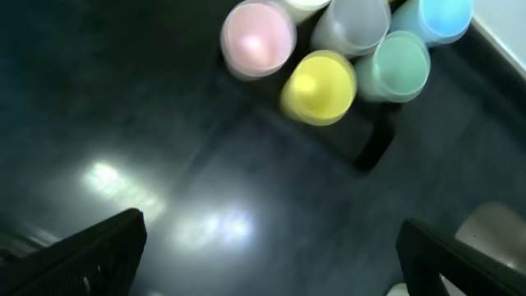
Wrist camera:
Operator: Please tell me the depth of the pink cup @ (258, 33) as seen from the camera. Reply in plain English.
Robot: Measured from the camera, the pink cup @ (258, 33) is 29.5 centimetres away.
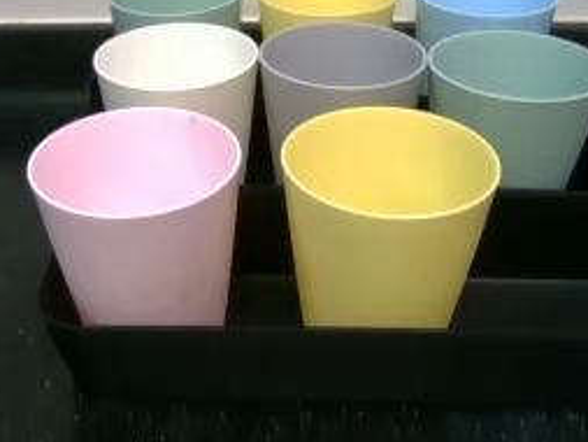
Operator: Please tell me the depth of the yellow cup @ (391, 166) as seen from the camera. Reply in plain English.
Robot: Measured from the camera, the yellow cup @ (391, 166) is 30.2 centimetres away.
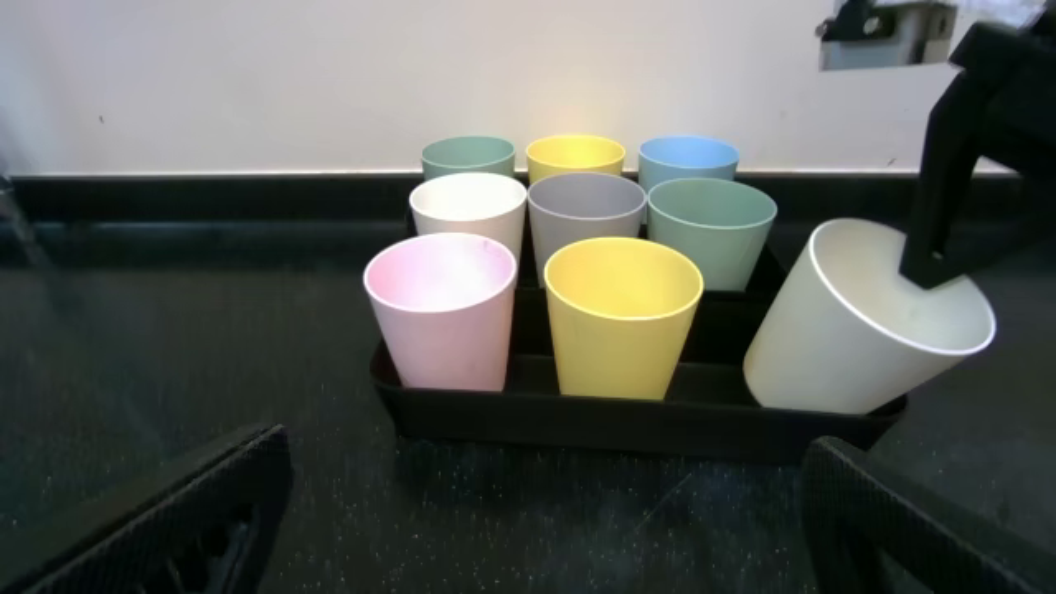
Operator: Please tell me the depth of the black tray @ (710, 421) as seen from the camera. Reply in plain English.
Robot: Measured from the camera, the black tray @ (710, 421) is 26.6 centimetres away.
